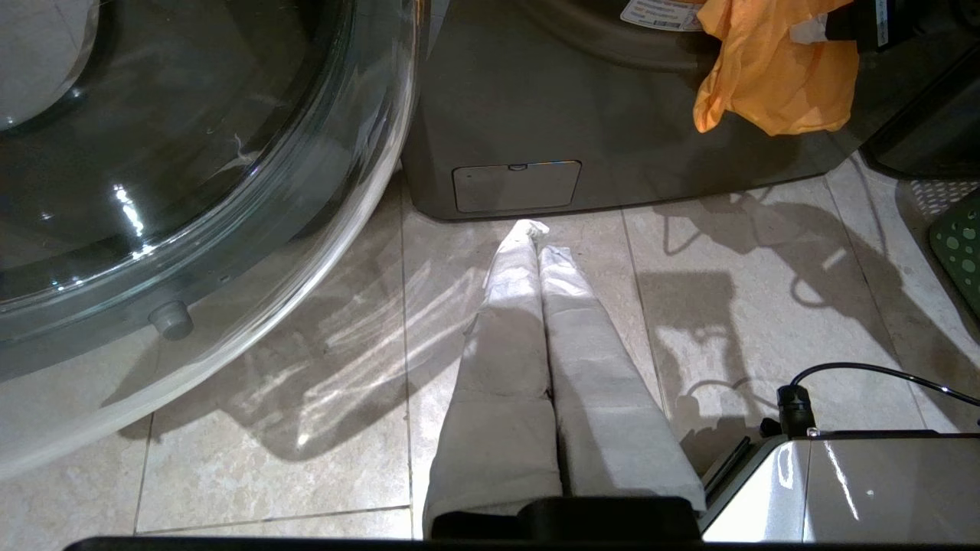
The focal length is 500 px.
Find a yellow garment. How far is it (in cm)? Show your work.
Location: (781, 81)
Edges: (713, 67), (857, 67)
Span in the image = 857 − 713 = 144 px
Physical span ≈ 13.9 cm
Distance = focal length × physical span / span in the image = 500 × 13.9 / 144 = 48.3 cm
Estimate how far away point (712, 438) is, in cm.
64.0
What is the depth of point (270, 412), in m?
0.663
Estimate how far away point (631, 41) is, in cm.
47.7
